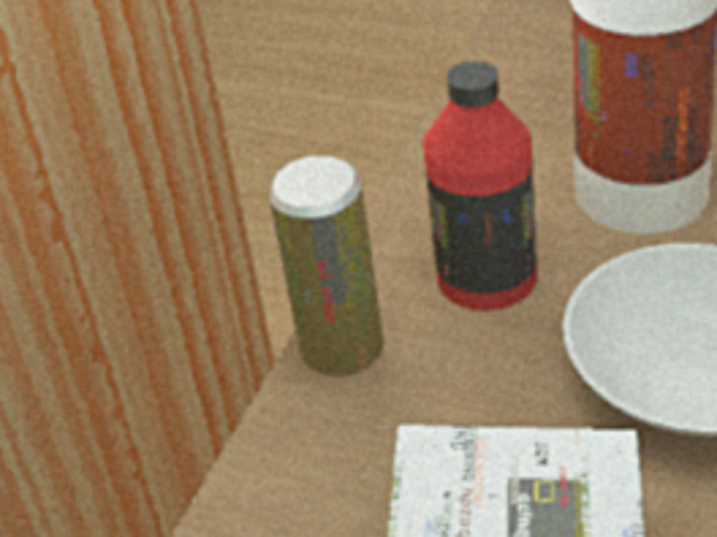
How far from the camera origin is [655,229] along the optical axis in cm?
84.6

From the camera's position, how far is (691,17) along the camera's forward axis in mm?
742

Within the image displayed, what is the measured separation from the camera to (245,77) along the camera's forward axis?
220.8 cm

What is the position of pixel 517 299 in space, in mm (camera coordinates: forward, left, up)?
(810, -99, -18)

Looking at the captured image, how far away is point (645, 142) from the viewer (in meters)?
0.799

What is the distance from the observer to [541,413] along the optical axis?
0.746 m

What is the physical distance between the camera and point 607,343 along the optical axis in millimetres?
765

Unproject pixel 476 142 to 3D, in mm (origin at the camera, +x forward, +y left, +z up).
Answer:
(734, -68, 74)

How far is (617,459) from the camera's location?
0.636m

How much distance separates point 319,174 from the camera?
71.4 centimetres

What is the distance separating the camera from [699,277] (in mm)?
783
